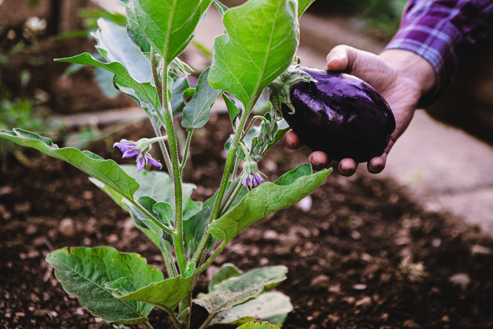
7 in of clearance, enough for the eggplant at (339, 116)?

Yes.

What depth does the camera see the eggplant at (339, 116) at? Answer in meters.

0.690 m.

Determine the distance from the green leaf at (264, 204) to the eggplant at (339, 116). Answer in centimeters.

15.4 cm.

